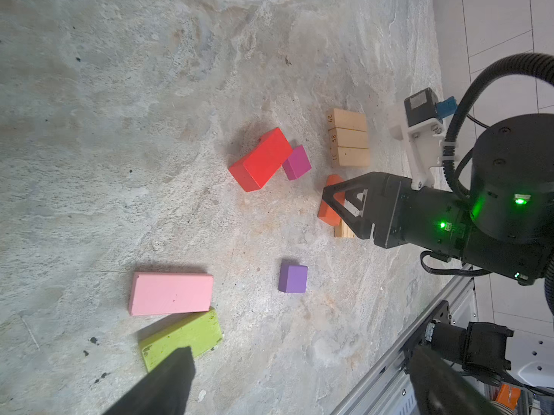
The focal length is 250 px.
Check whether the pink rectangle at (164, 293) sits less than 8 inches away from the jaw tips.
Yes
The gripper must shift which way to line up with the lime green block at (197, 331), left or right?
Left
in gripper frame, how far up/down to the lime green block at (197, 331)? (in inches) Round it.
4 inches down
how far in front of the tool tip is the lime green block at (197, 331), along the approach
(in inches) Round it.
4 inches
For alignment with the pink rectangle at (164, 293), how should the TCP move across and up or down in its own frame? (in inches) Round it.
4 inches left; 2 inches down
